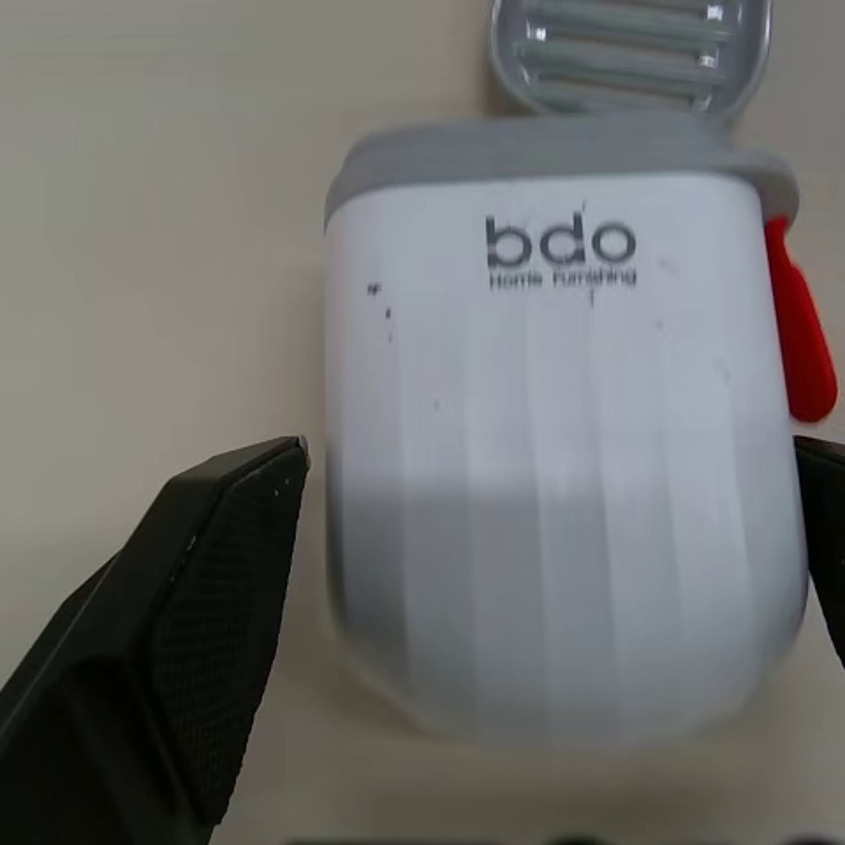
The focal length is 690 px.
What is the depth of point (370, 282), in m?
0.089
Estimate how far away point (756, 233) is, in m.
0.093
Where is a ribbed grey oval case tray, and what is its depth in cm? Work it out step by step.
Location: (562, 53)
Edges: (492, 60), (766, 60)
Size in pixels = 766 - 492 = 274 px
Actual size ~ 5.1 cm
Distance from the camera = focal length * actual size / size in pixels = 690 * 5.1 / 274 = 12.8 cm
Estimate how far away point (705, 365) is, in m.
0.084
